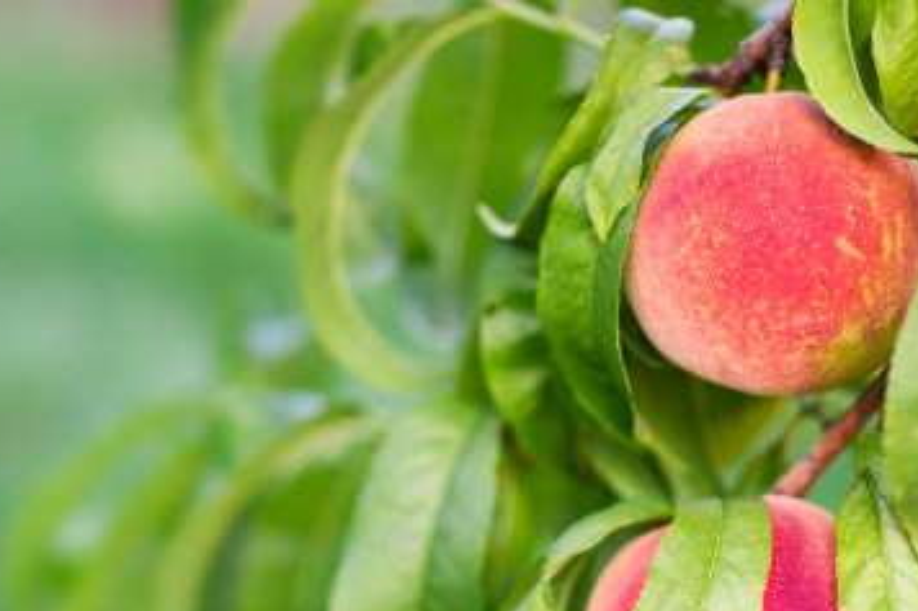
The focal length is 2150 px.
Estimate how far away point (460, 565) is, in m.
0.543
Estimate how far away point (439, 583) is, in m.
0.546
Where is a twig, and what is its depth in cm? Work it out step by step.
Location: (834, 442)
Edges: (785, 493), (885, 369)
Apparent size = sqrt((885 - 785)^2 + (493 - 369)^2) = 159 px
Physical size ≈ 3.6 cm
Depth = focal length * physical size / apparent size = 2150 * 3.6 / 159 = 48.7 cm
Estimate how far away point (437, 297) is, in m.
0.648
